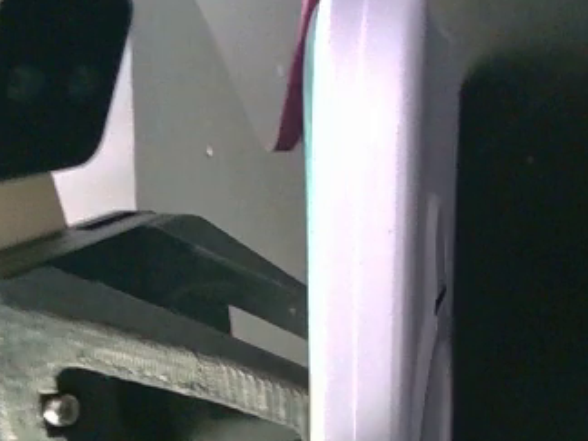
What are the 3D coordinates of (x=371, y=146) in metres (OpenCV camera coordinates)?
(0.008, -0.008, 0.078)

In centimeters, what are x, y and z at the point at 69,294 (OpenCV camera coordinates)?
(-4.4, 1.5, 14.1)

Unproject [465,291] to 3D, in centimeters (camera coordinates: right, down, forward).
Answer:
(3.5, 1.5, 14.4)

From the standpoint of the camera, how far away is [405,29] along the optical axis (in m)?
0.080

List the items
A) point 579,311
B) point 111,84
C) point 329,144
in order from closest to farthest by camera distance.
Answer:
1. point 329,144
2. point 579,311
3. point 111,84

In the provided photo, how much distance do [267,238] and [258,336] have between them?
39 millimetres

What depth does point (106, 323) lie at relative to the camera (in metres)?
0.136

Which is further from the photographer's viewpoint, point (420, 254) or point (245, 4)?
point (245, 4)

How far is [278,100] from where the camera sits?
216 millimetres

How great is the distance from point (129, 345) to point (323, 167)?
0.071 m

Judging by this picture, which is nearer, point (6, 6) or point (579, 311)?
point (579, 311)

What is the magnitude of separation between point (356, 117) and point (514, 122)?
6.0 centimetres

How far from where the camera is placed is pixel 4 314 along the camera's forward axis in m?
0.135

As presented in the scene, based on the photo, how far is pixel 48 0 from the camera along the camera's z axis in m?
0.146

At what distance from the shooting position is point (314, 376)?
0.269 ft

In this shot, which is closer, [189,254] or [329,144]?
[329,144]

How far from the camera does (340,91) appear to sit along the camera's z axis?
0.260 feet

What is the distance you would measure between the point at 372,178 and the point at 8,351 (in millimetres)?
91

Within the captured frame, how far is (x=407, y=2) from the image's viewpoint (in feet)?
0.264

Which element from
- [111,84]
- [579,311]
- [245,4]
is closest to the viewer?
[579,311]

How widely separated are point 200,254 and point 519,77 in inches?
3.47

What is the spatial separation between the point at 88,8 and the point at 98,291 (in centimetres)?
6.0

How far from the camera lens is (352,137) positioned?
0.079m
